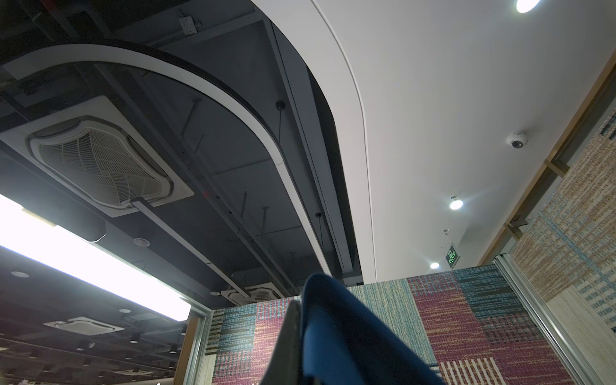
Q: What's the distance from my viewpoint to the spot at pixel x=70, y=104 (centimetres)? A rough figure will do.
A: 154
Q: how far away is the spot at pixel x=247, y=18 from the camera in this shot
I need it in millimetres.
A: 1534
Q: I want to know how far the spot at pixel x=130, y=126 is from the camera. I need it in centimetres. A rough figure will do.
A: 164
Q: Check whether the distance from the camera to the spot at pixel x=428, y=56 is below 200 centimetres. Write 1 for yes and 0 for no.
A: 1
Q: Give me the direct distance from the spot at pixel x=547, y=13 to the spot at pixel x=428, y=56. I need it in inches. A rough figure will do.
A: 25
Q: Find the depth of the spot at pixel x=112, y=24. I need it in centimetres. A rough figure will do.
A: 154
